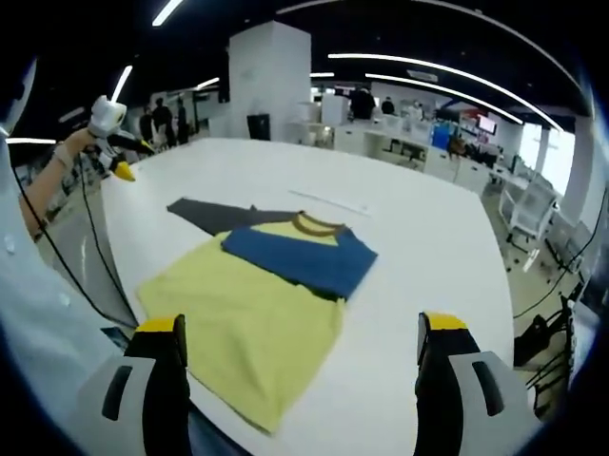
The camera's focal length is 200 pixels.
Work out how far the spot at (199, 298) is from the spot at (403, 233). Report lengths in cm. Round it.
Answer:
The 3D distance between the spot at (199, 298) and the spot at (403, 233) comes to 49 centimetres.
Checking: how far is the spot at (431, 142) from my camera right now? Report lengths in cm. Round it.
Answer:
The distance between the lens and the spot at (431, 142) is 182 centimetres.
Which of the two, the spot at (355, 332) or the spot at (403, 233), is further from the camera?
Answer:
In terms of distance to the camera, between the spot at (355, 332) and the spot at (403, 233) the larger belongs to the spot at (403, 233).
Where along the depth axis is the spot at (451, 309), counting from the camera? Report lengths in cm. Round it.
Answer:
The spot at (451, 309) sits 28 centimetres from the camera.
Along the viewing direction, how far away is the spot at (363, 124)? Report lengths in cm. Round it.
Answer:
By my estimate, the spot at (363, 124) is 254 centimetres from the camera.
How much is the distance from the spot at (363, 124) to the spot at (355, 332)? Report lengths in cm. Round it.
Answer:
Going straight from the spot at (363, 124) to the spot at (355, 332) covers 293 centimetres.
